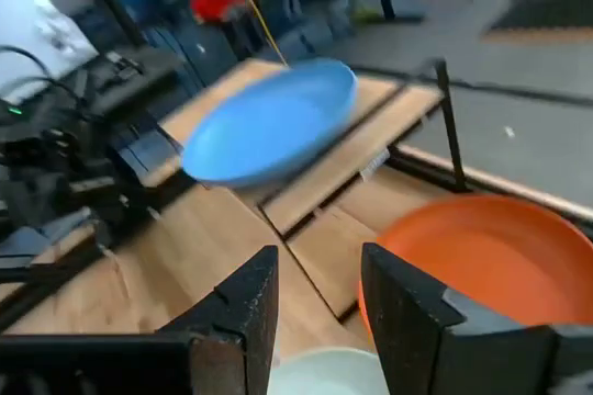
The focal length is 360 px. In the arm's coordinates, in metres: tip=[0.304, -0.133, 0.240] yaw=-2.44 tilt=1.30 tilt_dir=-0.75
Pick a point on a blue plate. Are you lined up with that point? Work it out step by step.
Blue plate: at (270, 122)
Going straight down, the gripper lands: below the image
Error right in the image ≈ -0.061 m
Error up in the image ≈ 0.278 m
Image right, in the arm's axes = (cos(yaw), sin(yaw)) = (cos(-2.44), sin(-2.44)) = (-0.764, -0.645)
Image up, in the arm's axes = (-sin(yaw), cos(yaw)) = (0.645, -0.764)
Move = error right * image right + error up * image up = -0.061 * (-0.764, -0.645) + 0.278 * (0.645, -0.764) = (0.226, -0.173) m
Target = tip + move = (0.304, -0.133) + (0.226, -0.173) = (0.530, -0.306) m
Length of the move = sqrt(0.226^2 + (-0.173)^2) = 0.285 m
Lined up (within 0.02 m)? 0.285 >= 0.02, so no
